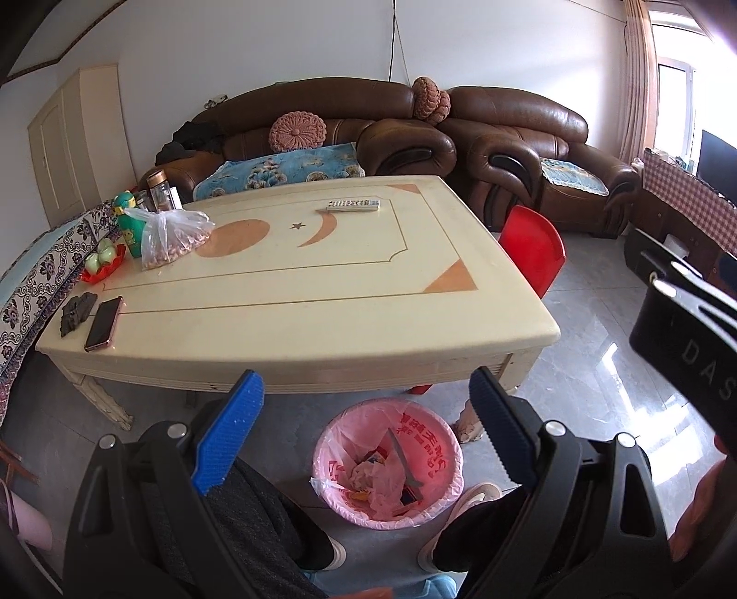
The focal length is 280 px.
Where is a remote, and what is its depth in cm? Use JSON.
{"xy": [336, 204], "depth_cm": 73.2}
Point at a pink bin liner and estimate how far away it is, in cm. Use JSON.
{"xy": [431, 448], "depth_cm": 52.6}
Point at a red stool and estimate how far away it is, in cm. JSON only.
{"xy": [530, 240], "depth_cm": 67.5}
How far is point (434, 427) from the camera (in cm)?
49.6
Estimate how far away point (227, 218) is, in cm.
76.9
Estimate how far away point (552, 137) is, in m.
1.640
